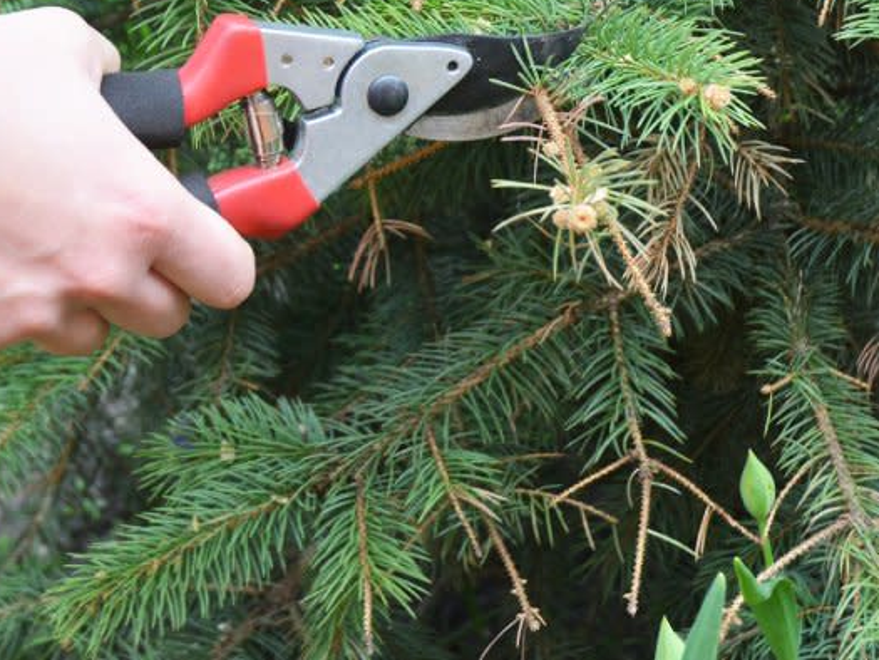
Compute the norm of the vector from the point at 17,444 to the pruning shears @ 328,101.
1: 0.188 meters
2: 0.285 meters
3: 0.434 meters
4: 0.661 meters
1
distance the curved blade @ 493,84 and the conifer branch @ 638,454
1: 0.110 meters
2: 0.168 meters
1
Let me know the depth of the curved blade @ 493,84.
1: 0.622 meters
2: 0.415 meters
1
From the camera's point of view, is the pruning shears more than 0.4 meters away?
1: No
2: Yes
2
depth from camera for the conifer branch @ 638,454
1: 1.151 meters
2: 0.335 meters
3: 0.181 meters
4: 0.621 meters
4
The point at 52,119 closer than 0.2 meters to the lens?
1: No
2: Yes
1
How far from the point at 52,119 is the point at 79,176?
0.016 meters
